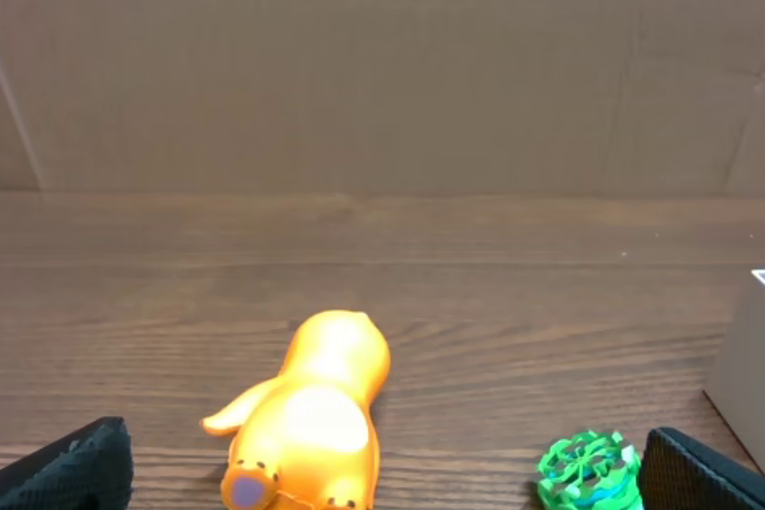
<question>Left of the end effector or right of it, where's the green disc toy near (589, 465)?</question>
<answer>Right.</answer>
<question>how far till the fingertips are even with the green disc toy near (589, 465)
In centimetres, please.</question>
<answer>Approx. 10.9 centimetres.</answer>
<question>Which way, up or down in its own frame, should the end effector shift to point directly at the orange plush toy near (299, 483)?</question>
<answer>Down.</answer>
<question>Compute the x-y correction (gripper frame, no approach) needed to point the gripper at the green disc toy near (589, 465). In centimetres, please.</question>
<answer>Right by 9.5 centimetres, down by 12.4 centimetres.</answer>
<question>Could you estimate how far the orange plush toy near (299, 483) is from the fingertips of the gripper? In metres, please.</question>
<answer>Approx. 0.132 metres.</answer>
